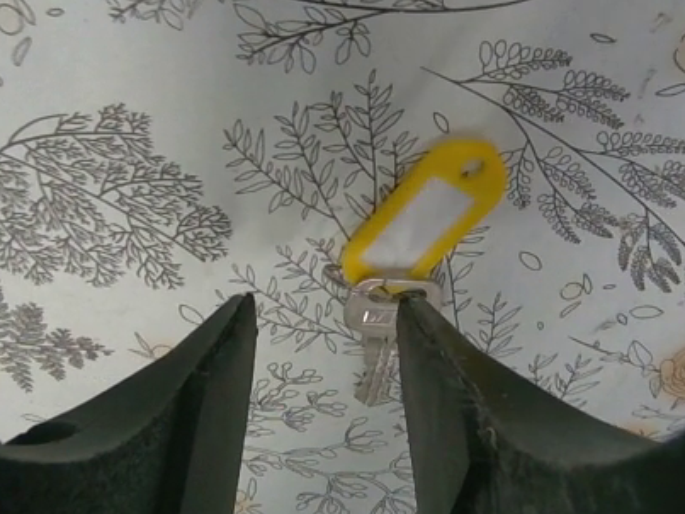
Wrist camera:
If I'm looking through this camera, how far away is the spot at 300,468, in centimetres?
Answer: approx. 22.4 cm
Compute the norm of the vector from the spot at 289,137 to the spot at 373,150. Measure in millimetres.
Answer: approx. 19 mm
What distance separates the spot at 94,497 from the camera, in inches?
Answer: approx. 2.0 in
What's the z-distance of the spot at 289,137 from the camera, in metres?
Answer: approx. 0.145 m
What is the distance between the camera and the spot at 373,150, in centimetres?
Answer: approx. 14.8 cm
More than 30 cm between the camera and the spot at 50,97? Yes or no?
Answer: no
